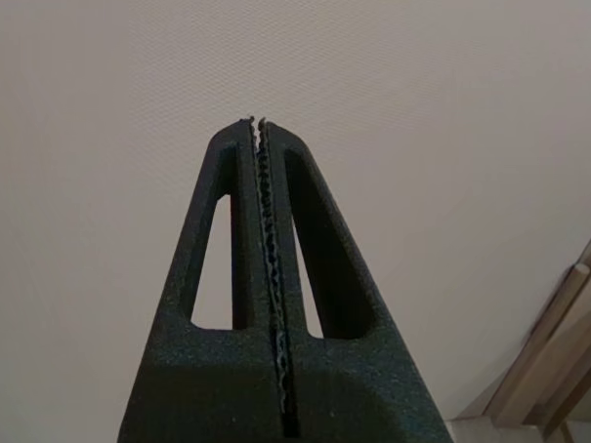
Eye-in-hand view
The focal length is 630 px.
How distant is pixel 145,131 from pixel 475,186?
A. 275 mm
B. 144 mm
A
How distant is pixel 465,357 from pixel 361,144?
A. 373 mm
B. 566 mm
A
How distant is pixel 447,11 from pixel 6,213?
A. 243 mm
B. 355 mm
B
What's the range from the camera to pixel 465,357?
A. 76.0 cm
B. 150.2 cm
A
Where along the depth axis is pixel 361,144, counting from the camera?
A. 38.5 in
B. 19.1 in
B
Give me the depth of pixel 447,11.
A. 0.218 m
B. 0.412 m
B
